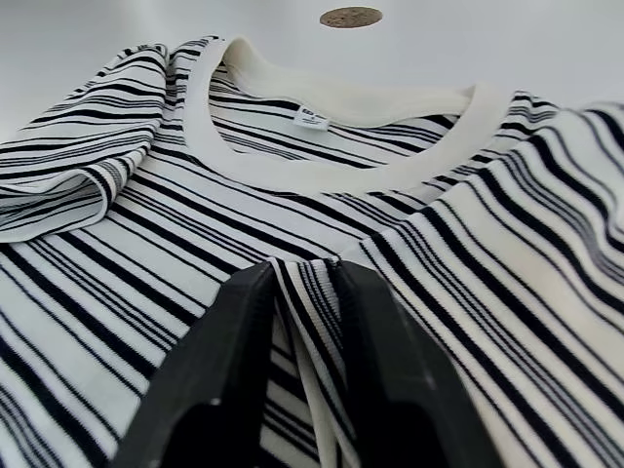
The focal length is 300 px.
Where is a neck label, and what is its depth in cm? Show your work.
Pixel: (312, 120)
Edge pixels: (296, 114), (327, 125)
Apparent span = √((327 - 296)² + (125 - 114)²) = 33 px
True span ≈ 1.9 cm
Distance from the camera = focal length · true span / apparent span = 300 · 1.9 / 33 = 17.3 cm
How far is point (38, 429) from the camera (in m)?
0.09
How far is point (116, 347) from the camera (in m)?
0.10
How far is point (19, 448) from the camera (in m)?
0.08
